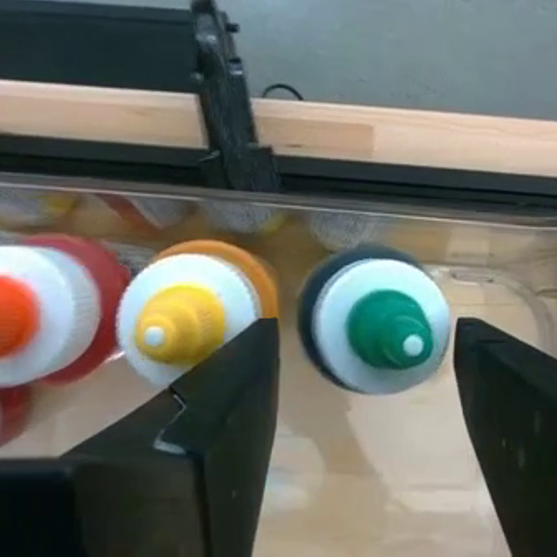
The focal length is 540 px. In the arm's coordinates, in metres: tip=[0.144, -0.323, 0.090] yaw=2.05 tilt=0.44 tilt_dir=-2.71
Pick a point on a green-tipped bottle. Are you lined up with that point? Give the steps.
Green-tipped bottle: at (373, 329)
Where the gripper would land: (378, 348)
Gap right in the image ≈ -0.002 m
Gap up in the image ≈ 0.005 m
Image right, in the arm's axes = (cos(yaw), sin(yaw)) = (cos(2.05), sin(2.05)) = (-0.461, 0.887)
Image up, in the arm's axes = (-sin(yaw), cos(yaw)) = (-0.887, -0.461)
Move = gap right * image right + gap up * image up = -0.002 * (-0.461, 0.887) + 0.005 * (-0.887, -0.461) = (-0.004, -0.004) m
Goal = tip + move = (0.144, -0.323) + (-0.004, -0.004) = (0.140, -0.327) m
Length of the move = sqrt((-0.004)^2 + (-0.004)^2) = 0.006 m
Lined up (within 0.02 m)? 0.006 < 0.02, so yes
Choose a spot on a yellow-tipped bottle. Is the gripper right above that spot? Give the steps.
Yellow-tipped bottle: at (186, 307)
Where the gripper would land: (378, 348)
Gap right in the image ≈ -0.035 m
Gap up in the image ≈ 0.008 m
Image right, in the arm's axes = (cos(yaw), sin(yaw)) = (cos(2.05), sin(2.05)) = (-0.461, 0.887)
Image up, in the arm's axes = (-sin(yaw), cos(yaw)) = (-0.887, -0.461)
Move = gap right * image right + gap up * image up = -0.035 * (-0.461, 0.887) + 0.008 * (-0.887, -0.461) = (0.009, -0.035) m
Goal = tip + move = (0.144, -0.323) + (0.009, -0.035) = (0.153, -0.358) m
Length of the move = sqrt(0.009^2 + (-0.035)^2) = 0.036 m
Lined up (within 0.02 m)? 0.036 >= 0.02, so no
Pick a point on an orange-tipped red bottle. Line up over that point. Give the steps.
Orange-tipped red bottle: at (15, 312)
Where the gripper would land: (378, 348)
Gap right in the image ≈ -0.066 m
Gap up in the image ≈ 0.007 m
Image right, in the arm's axes = (cos(yaw), sin(yaw)) = (cos(2.05), sin(2.05)) = (-0.461, 0.887)
Image up, in the arm's axes = (-sin(yaw), cos(yaw)) = (-0.887, -0.461)
Move = gap right * image right + gap up * image up = -0.066 * (-0.461, 0.887) + 0.007 * (-0.887, -0.461) = (0.024, -0.062) m
Goal = tip + move = (0.144, -0.323) + (0.024, -0.062) = (0.168, -0.385) m
Length of the move = sqrt(0.024^2 + (-0.062)^2) = 0.066 m
Lined up already (within 0.02 m)? 0.066 >= 0.02, so no
